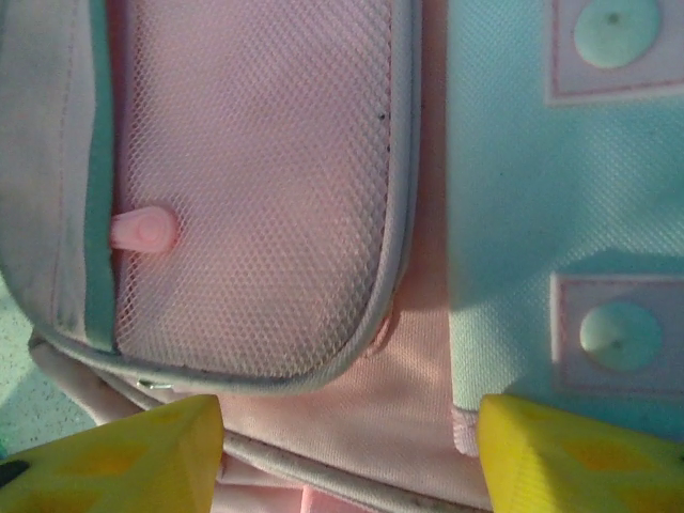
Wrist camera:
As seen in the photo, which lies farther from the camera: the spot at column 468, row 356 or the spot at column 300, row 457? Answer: the spot at column 300, row 457
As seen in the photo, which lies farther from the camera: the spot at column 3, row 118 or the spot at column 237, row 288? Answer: the spot at column 3, row 118
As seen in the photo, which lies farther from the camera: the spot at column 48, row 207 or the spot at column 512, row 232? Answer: the spot at column 48, row 207
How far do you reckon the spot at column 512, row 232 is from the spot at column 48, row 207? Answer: around 144 mm
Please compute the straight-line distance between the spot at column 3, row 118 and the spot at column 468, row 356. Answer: around 173 mm
